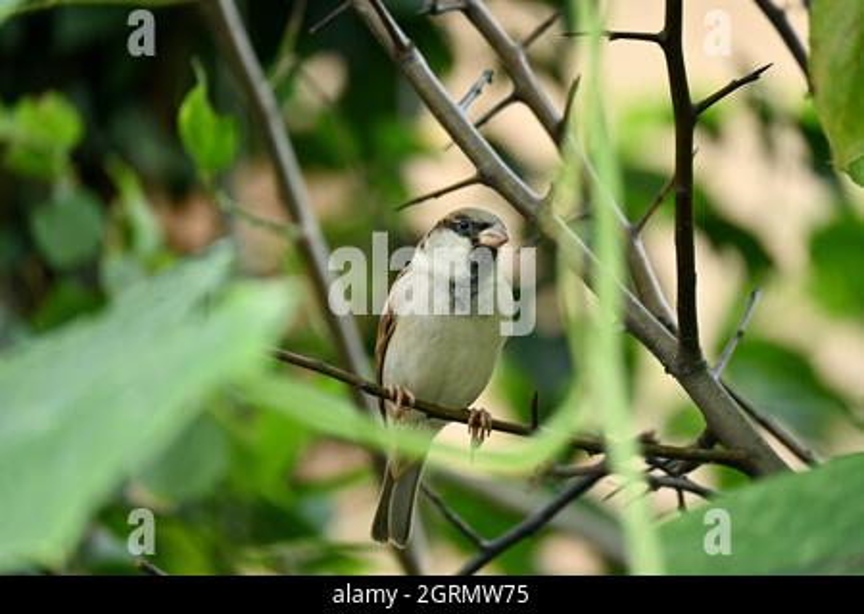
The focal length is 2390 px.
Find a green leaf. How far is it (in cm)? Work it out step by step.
Pixel: (206, 131)
Endpoints: (196, 66), (216, 173)
Size in pixels = sqrt((216 - 196)^2 + (173 - 66)^2) = 109 px
True size ≈ 5.0 cm
Distance = focal length * true size / size in pixels = 2390 * 5.0 / 109 = 109.6 cm
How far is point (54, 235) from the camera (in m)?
1.408
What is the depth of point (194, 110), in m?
1.068
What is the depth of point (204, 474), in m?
1.279
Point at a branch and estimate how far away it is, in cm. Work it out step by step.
Pixel: (507, 426)
Endpoints: (273, 354), (742, 469)
Size in pixels = sqrt((742 - 273)^2 + (469 - 354)^2) = 483 px
True size ≈ 17.3 cm
Distance = focal length * true size / size in pixels = 2390 * 17.3 / 483 = 85.6 cm
